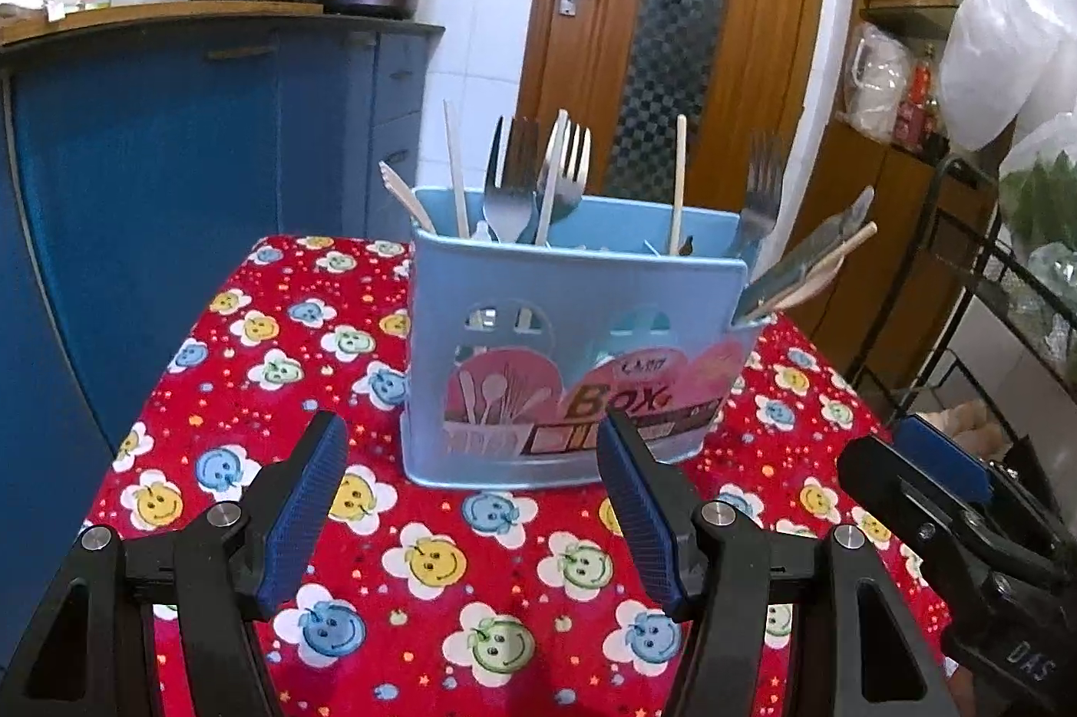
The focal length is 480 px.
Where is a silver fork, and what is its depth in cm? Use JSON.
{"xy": [505, 201], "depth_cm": 22.1}
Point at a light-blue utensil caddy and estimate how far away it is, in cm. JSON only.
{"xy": [569, 312], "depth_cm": 18.5}
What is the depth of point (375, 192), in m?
1.234
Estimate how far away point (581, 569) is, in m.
0.201
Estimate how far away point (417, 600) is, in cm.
18.0
